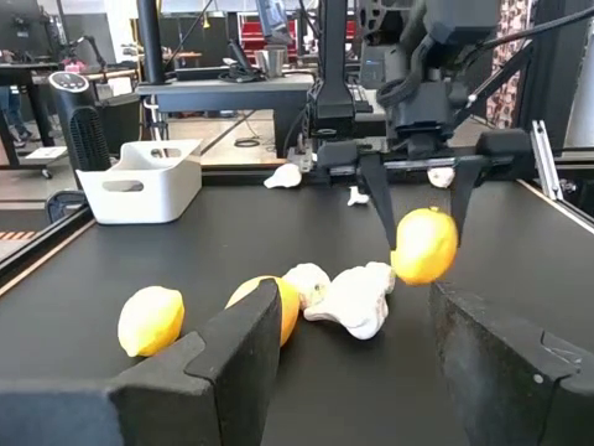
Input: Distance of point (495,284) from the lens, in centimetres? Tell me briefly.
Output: Approximately 41.3cm.
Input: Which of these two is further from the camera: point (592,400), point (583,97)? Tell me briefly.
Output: My answer is point (583,97).
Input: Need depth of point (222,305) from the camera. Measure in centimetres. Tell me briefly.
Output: Depth: 41.0cm.
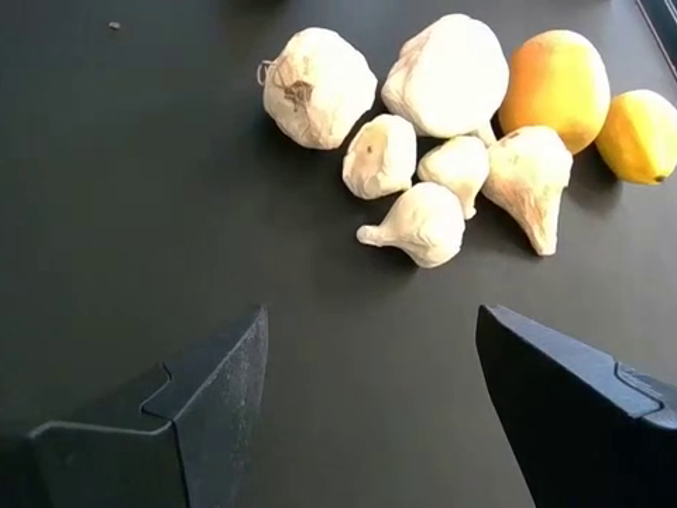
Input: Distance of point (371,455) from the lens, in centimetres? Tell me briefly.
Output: Approximately 16.3cm.
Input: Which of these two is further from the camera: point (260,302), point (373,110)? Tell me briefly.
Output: My answer is point (373,110).
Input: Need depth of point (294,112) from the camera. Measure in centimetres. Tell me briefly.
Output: Depth: 17.1cm.
